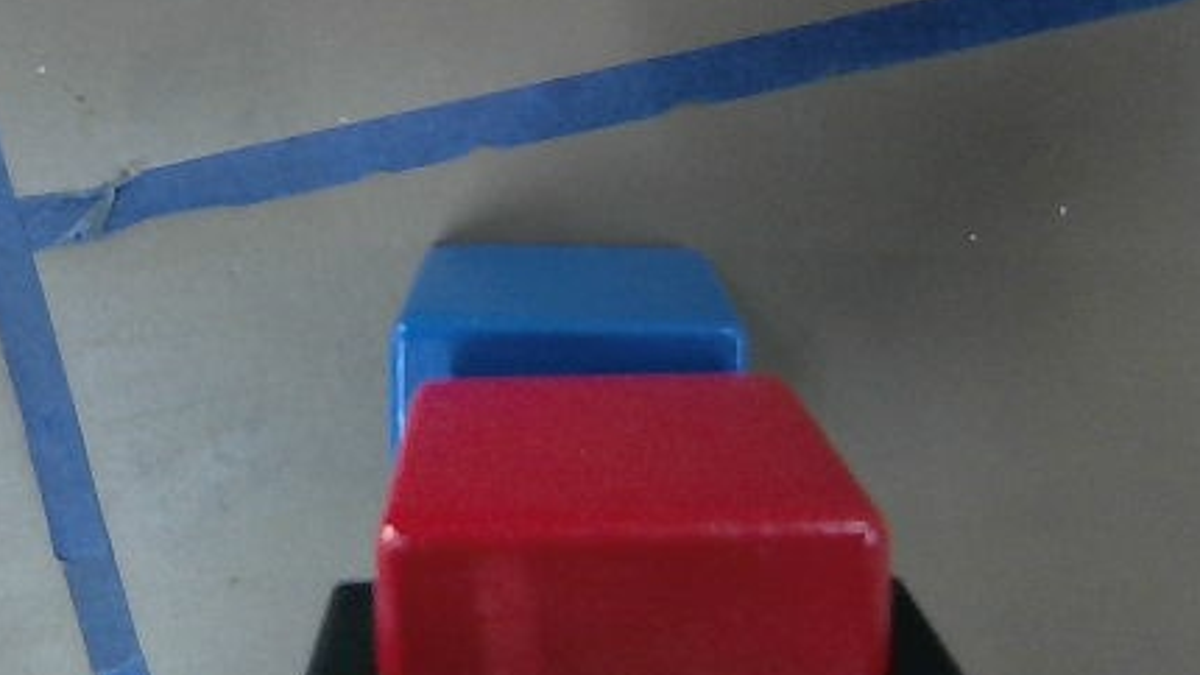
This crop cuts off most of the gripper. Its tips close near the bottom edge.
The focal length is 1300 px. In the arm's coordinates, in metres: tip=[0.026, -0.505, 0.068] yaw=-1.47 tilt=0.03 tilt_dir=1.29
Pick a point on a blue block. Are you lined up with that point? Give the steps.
Blue block: pixel (492, 308)
Spot straight below the gripper: (614, 648)
Error right in the picture ≈ -0.016 m
Error up in the picture ≈ 0.037 m
Picture right, in the arm's axes = (cos(yaw), sin(yaw)) = (cos(-1.47), sin(-1.47)) = (0.101, -0.995)
Picture up, in the arm's axes = (-sin(yaw), cos(yaw)) = (0.995, 0.101)
Move = error right × picture right + error up × picture up = -0.016 × (0.101, -0.995) + 0.037 × (0.995, 0.101) = (0.035, 0.020) m
New position = tip + move = (0.026, -0.505) + (0.035, 0.020) = (0.061, -0.485) m
Distance to move = √(0.035² + 0.020²) = 0.040 m
Lined up (within 0.02 m)? 0.040 ≥ 0.02, so no
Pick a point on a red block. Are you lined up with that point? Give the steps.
Red block: pixel (634, 584)
Spot straight below the gripper: (614, 648)
Error right in the picture ≈ 0.001 m
Error up in the picture ≈ 0.021 m
Picture right, in the arm's axes = (cos(yaw), sin(yaw)) = (cos(-1.47), sin(-1.47)) = (0.101, -0.995)
Picture up, in the arm's axes = (-sin(yaw), cos(yaw)) = (0.995, 0.101)
Move = error right × picture right + error up × picture up = 0.001 × (0.101, -0.995) + 0.021 × (0.995, 0.101) = (0.021, 0.001) m
New position = tip + move = (0.026, -0.505) + (0.021, 0.001) = (0.047, -0.504) m
Distance to move = √(0.021² + 0.001²) = 0.021 m
Lined up (within 0.02 m)? 0.021 ≥ 0.02, so no
